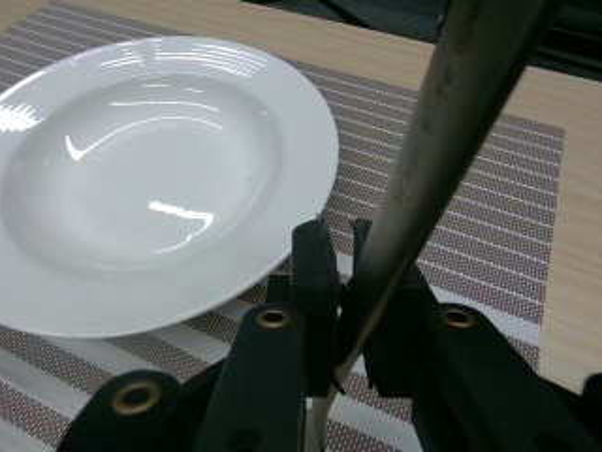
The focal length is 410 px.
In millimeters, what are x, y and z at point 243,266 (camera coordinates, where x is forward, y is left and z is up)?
(180, 25, -18)

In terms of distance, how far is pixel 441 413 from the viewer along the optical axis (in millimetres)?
66

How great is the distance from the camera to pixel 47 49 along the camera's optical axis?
33.4 centimetres

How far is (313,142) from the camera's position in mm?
223

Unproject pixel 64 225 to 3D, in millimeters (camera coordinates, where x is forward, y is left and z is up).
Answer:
(224, 129, 1)

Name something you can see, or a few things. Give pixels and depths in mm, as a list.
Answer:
- striped placemat (471,226): 229 mm
- white plate (123,170): 247 mm

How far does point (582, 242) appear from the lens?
0.223 metres

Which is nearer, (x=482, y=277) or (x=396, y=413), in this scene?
(x=396, y=413)

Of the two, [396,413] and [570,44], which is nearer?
[396,413]

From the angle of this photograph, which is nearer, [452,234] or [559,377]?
[559,377]

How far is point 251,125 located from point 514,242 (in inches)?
6.58

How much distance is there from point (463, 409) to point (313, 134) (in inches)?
7.38

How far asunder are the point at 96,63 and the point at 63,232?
4.73 inches

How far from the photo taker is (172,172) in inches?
9.69

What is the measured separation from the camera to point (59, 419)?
0.177 metres

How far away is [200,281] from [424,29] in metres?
1.563

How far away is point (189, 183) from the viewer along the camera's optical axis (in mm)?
241

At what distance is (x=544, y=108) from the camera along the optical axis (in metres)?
0.287
